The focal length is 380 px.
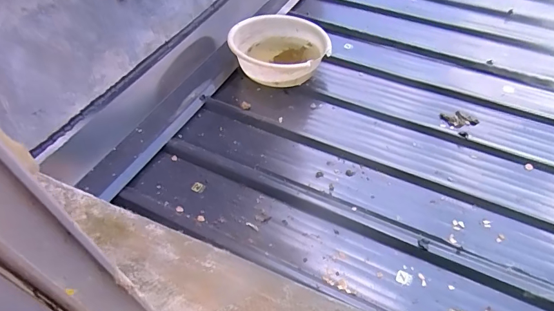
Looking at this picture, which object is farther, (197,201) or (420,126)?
(420,126)

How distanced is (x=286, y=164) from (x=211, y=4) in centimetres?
73.4

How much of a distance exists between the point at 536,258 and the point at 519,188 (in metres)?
0.222

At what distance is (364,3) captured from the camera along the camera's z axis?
1.843m

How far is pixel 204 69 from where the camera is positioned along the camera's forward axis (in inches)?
53.18

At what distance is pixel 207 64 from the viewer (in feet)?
4.478

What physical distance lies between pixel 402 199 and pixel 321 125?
36.3 centimetres

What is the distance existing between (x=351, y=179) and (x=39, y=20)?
2.963ft

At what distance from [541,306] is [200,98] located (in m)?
1.087

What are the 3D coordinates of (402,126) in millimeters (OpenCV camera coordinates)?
(408, -94, 1244)

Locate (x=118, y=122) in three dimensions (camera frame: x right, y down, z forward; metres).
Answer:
(-0.502, -0.106, 1.223)

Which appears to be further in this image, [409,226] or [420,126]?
[420,126]

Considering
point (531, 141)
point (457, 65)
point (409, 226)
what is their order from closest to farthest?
point (409, 226) → point (531, 141) → point (457, 65)

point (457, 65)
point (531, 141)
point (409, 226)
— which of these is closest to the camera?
point (409, 226)

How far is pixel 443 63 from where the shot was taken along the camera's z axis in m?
1.483

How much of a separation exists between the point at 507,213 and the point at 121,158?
3.663 feet

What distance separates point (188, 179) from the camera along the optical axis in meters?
1.119

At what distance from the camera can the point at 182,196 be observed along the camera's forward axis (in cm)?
108.0

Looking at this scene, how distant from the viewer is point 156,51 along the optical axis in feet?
4.184

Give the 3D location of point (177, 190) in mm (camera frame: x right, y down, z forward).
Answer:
(-282, 99, 1095)

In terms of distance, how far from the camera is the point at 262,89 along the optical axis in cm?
135.8

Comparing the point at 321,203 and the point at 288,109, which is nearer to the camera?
the point at 321,203

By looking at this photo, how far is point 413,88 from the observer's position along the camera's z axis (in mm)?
1365
